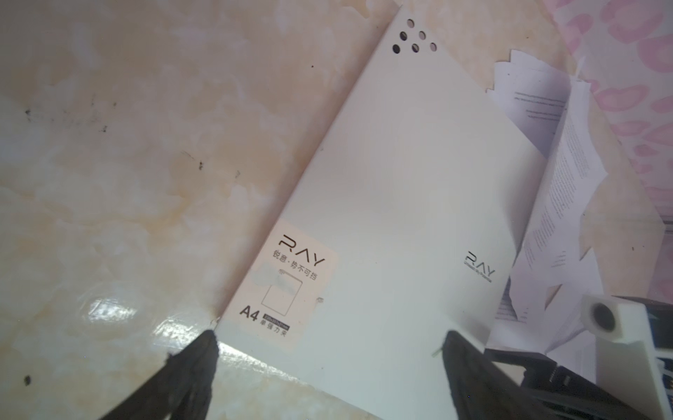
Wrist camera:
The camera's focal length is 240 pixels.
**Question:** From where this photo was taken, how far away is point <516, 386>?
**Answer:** About 6.4cm from the camera.

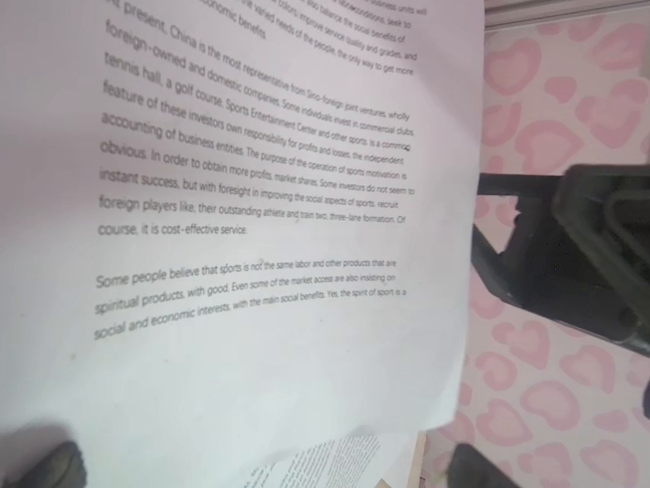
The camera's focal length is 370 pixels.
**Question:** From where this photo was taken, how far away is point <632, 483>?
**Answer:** About 61.0cm from the camera.

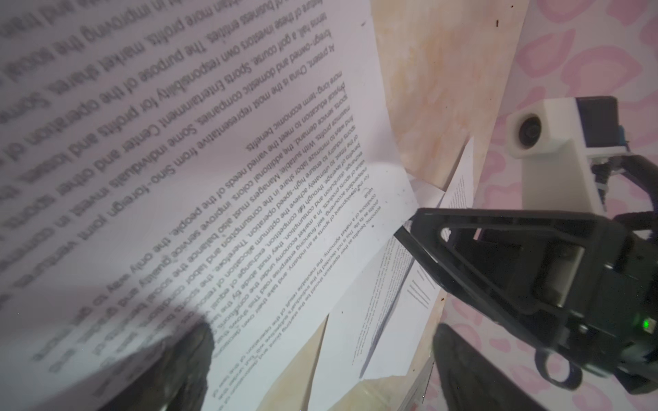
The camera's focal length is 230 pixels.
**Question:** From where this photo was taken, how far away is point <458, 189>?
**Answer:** About 31.8cm from the camera.

